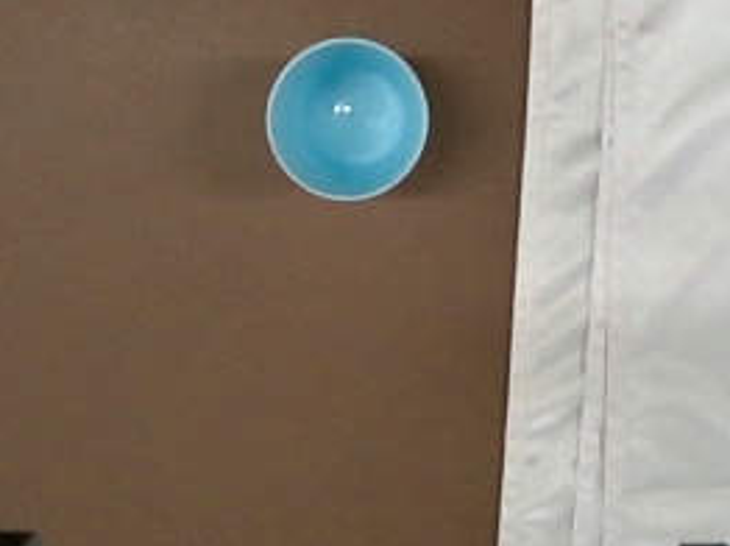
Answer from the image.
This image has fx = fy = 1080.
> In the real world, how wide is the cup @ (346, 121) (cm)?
Just about 8 cm.
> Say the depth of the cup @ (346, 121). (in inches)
The depth is 23 in.
